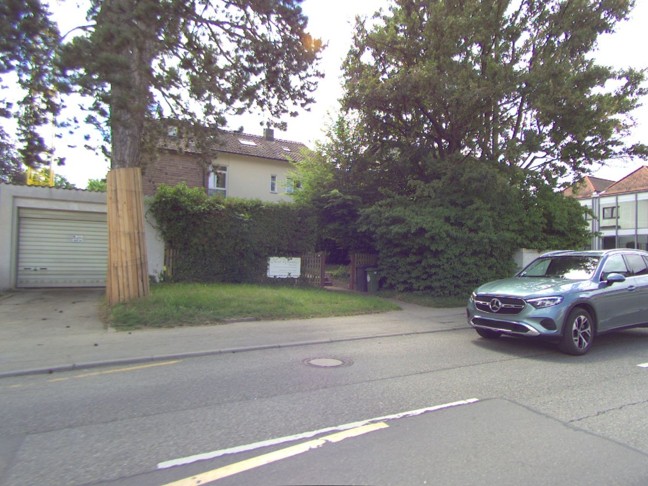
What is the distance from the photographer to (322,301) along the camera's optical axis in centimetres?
1011

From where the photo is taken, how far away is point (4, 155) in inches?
2969

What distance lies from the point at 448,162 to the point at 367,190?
4142 millimetres

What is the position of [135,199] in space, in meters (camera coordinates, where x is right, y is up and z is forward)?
(-4.56, 1.00, 9.70)

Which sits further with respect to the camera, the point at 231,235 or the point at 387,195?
the point at 387,195

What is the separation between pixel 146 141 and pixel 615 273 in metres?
13.3

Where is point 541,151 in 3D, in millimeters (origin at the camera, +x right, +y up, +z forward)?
(7410, 2989, 13552)

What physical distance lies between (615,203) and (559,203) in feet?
108

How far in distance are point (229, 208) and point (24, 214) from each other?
20.2 ft

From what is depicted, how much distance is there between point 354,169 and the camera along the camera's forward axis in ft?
51.6

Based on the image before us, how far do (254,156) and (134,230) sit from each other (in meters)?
18.2

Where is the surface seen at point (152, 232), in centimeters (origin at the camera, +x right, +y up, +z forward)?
(-583, 34, 1365)

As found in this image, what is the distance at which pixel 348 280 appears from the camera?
16134mm

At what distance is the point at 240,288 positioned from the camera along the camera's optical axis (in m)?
11.2

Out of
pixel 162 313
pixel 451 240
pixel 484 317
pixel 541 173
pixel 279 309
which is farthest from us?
pixel 541 173

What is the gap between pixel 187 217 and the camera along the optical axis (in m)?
13.4

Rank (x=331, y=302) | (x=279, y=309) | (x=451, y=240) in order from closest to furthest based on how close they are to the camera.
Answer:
(x=279, y=309) → (x=331, y=302) → (x=451, y=240)

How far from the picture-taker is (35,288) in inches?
459

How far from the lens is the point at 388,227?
1282 centimetres

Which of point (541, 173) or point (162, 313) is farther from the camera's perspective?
point (541, 173)

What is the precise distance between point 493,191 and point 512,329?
17.6 ft

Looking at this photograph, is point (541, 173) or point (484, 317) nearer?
point (484, 317)

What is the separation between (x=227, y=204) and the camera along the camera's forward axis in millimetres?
13980
